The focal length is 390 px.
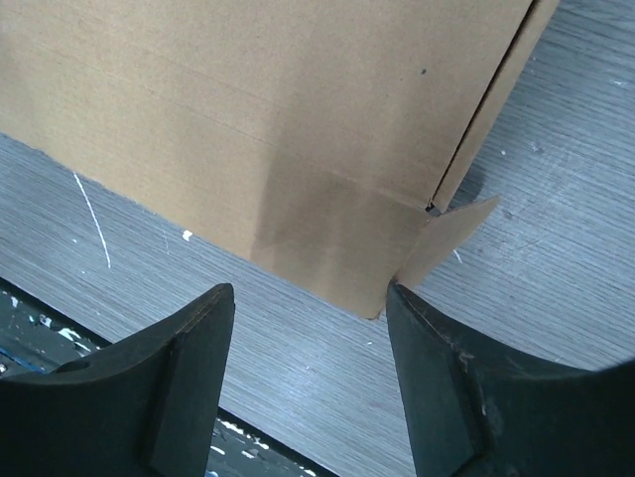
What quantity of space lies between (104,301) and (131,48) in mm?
196

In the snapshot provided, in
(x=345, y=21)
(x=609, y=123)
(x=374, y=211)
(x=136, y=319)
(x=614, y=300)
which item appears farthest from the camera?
(x=136, y=319)

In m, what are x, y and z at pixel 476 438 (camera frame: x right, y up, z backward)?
(0.029, -0.034, -0.068)

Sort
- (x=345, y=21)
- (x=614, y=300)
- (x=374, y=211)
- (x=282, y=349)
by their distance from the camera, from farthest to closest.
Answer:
(x=282, y=349) → (x=614, y=300) → (x=374, y=211) → (x=345, y=21)

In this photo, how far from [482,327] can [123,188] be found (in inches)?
7.21

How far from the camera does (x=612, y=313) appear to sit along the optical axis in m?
0.18

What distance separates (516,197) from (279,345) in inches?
6.07

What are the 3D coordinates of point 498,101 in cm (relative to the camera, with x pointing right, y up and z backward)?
(5.1, 3.9, -10.7)

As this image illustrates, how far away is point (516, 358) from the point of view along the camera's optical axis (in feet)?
0.25

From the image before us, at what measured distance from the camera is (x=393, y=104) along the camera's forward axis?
0.11 meters

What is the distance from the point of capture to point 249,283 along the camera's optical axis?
0.758 feet

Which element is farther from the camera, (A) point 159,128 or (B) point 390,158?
(A) point 159,128

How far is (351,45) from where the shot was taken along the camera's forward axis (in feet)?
0.36

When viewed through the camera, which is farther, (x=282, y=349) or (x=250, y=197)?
(x=282, y=349)

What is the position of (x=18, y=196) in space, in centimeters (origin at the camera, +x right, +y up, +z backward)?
(-20.3, 3.2, -26.6)

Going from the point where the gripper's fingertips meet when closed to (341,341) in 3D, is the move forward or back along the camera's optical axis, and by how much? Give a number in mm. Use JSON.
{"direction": "forward", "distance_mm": 76}

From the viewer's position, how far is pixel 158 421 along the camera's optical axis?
0.08 meters

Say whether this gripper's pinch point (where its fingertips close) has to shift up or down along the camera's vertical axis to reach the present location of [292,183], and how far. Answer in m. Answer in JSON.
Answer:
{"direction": "up", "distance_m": 0.039}

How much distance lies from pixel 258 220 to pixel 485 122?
0.277 ft

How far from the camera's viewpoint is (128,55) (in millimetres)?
136

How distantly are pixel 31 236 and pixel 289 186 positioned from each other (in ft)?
0.78

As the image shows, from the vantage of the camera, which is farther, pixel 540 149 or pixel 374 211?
pixel 540 149

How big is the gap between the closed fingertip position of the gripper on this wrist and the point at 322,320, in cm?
8.0

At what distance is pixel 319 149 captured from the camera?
12.7 cm

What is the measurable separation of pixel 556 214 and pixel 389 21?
0.385 feet

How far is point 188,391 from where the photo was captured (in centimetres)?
9.6

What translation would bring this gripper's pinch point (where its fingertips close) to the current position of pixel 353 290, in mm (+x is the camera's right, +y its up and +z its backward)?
(18, 0, 0)
